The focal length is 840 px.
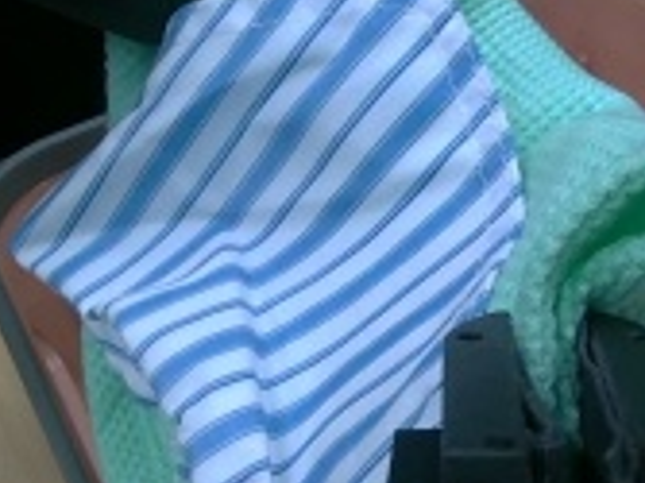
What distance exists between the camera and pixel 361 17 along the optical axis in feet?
0.48

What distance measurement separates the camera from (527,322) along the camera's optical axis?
0.09 metres

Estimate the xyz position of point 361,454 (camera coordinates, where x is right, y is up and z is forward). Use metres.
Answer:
(0.005, -0.029, 0.113)

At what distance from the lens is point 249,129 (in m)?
0.15

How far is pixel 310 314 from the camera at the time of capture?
13.4 cm

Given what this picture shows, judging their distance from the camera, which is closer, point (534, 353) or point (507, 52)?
point (534, 353)

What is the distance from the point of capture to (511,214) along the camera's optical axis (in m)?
0.12

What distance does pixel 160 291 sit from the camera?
145 millimetres

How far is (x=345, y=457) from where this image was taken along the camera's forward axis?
113 millimetres

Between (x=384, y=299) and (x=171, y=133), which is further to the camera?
(x=171, y=133)

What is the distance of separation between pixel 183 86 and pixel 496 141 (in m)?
0.05

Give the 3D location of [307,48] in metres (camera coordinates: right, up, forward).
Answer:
(-0.002, 0.032, 0.147)

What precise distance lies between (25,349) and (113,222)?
0.331 ft

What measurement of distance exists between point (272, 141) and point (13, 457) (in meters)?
0.23

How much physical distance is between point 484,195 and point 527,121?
0.02 m

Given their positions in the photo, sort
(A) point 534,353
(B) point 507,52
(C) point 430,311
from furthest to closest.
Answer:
(B) point 507,52
(C) point 430,311
(A) point 534,353

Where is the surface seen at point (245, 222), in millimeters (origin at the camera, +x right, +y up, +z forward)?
(-13, 3, 154)

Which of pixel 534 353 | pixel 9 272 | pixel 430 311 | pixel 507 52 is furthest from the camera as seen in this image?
pixel 9 272

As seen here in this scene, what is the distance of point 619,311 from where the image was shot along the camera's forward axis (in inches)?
3.68

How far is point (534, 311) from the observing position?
0.305 ft

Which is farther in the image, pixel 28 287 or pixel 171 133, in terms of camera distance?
pixel 28 287

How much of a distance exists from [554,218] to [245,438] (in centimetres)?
5.2
